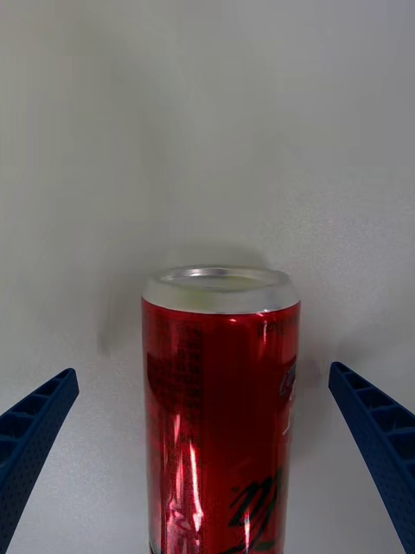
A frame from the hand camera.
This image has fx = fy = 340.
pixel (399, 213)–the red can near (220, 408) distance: 9.9 cm
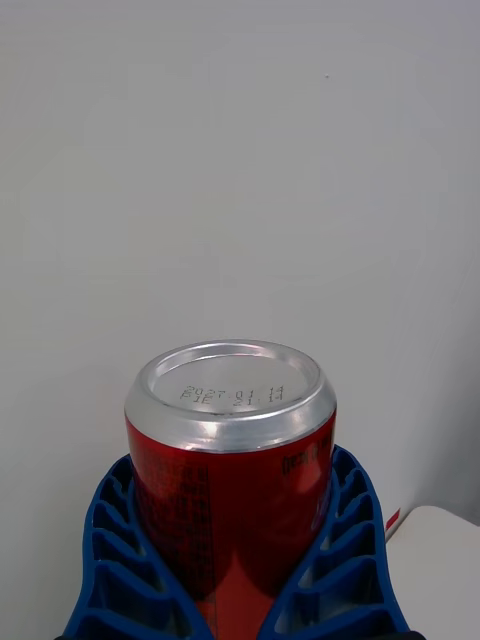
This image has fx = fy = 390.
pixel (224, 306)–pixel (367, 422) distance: 26.4 cm
